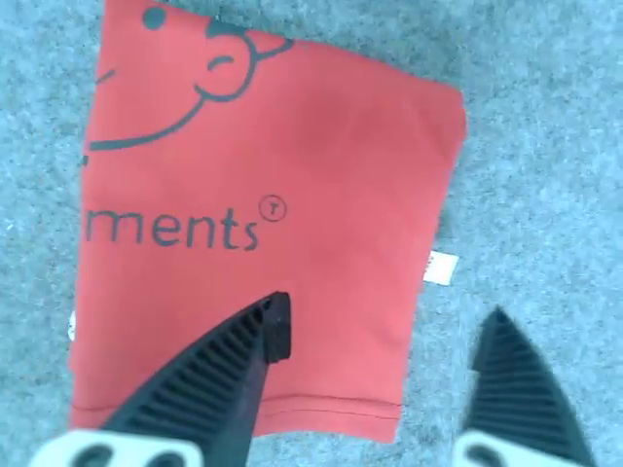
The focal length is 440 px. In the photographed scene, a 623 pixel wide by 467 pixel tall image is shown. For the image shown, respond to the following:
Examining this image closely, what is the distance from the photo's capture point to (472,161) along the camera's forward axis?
208 mm

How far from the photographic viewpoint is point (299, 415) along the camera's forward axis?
0.642 feet

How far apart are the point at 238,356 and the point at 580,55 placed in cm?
20.5

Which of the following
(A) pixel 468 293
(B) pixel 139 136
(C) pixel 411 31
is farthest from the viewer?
(A) pixel 468 293

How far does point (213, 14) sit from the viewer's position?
0.185 meters

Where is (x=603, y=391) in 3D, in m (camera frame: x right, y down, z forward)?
(0.156, 0.087, 0.242)

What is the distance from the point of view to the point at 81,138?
0.186 metres

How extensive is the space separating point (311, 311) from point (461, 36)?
0.138m

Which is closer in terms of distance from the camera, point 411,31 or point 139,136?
point 139,136

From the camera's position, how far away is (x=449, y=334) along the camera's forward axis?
0.225 m

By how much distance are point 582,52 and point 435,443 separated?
0.208m

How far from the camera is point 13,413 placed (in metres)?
0.206

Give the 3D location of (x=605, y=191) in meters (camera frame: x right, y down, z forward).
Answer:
(0.142, -0.021, 0.219)

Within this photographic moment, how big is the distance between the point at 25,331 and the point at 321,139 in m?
0.159

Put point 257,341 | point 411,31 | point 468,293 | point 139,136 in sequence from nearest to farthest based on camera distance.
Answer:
point 257,341 < point 139,136 < point 411,31 < point 468,293

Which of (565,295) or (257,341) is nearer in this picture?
(257,341)

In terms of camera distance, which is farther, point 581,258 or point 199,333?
point 581,258

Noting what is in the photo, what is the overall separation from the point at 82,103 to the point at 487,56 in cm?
17.6

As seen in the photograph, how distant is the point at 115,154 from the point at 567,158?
0.664 ft

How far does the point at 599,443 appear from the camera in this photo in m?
0.249

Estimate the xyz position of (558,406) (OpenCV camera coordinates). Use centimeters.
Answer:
(4.6, 3.3, 8.4)

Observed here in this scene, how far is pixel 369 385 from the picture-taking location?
198 mm

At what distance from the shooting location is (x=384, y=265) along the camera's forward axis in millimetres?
192
